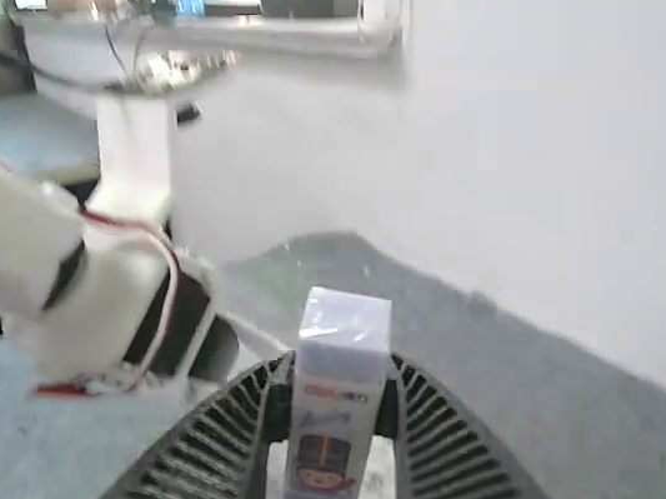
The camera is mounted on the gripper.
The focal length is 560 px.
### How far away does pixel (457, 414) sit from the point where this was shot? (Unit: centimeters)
Roughly 10.2 centimeters.

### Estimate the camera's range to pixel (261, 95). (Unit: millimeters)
Roughly 927 millimeters.

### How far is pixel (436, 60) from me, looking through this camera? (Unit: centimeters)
Roughly 62.6 centimeters.

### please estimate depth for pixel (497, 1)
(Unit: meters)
Roughly 0.544 meters.

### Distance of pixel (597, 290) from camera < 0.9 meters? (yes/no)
Yes.

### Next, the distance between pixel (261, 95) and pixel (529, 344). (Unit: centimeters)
Roughly 59.9 centimeters.

